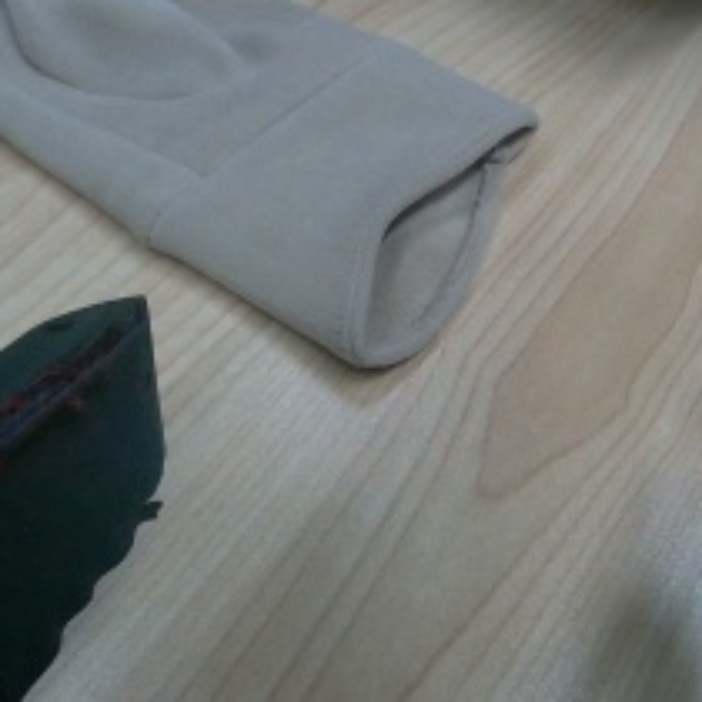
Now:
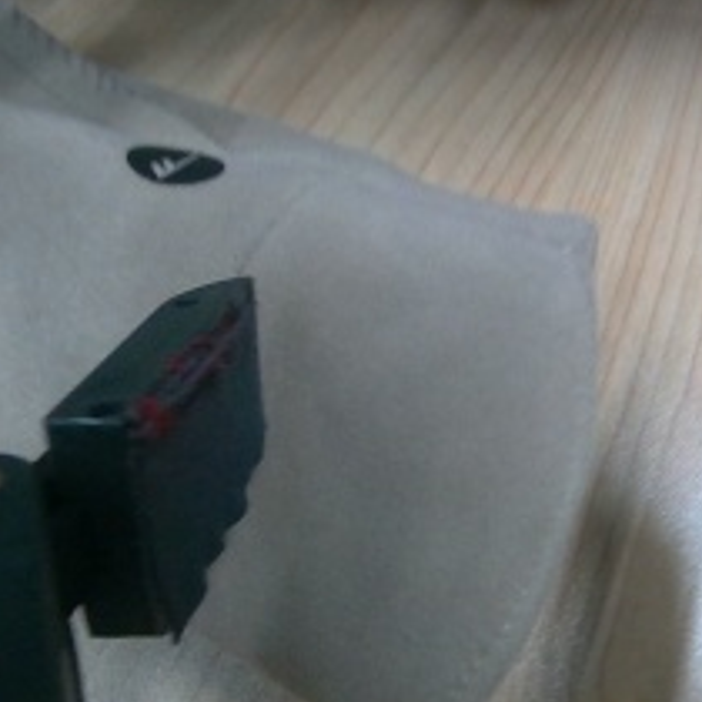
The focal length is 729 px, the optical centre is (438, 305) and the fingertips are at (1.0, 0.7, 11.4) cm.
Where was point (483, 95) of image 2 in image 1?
[527, 23]
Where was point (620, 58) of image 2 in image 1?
[644, 10]
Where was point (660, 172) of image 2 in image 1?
[632, 102]
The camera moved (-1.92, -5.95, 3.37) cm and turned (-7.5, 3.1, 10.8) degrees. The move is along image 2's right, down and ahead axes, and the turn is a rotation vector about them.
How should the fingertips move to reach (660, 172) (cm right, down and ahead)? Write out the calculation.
In image 1: (632, 102)
Lens distortion: small
With the camera's turn undone = (632, 102) rotated by (7.5, -3.1, -10.8) degrees = (547, -33)
Parallax in y = -33 − 172 = -205 px
Pixels from centre = -33 − 305 = -338 px
Depth = (focal length × move down − pixels from centre × move ahead) / parallax = (729 × (-5.95) − (-338) × 3.37) / (-205) = (-4337.55 − (-1139.06)) / (-205) = -3198.49 / (-205) = 15.6 cm
Right of the camera = (x − centre x) × depth / focal length = (660 − 438) × 15.6 / 729 = 4.8 cm
Down from the camera = (y − centre y) × depth / focal length = (172 − 305) × 15.6 / 729 = -2.8 cm
From the fingertips = (right, down, depth) − fingertips = (4.8, -2.8, 15.6) − (1.0, 0.7, 11.4) = (3.8, -3.5, 4.2) cm
Between the fingers? no
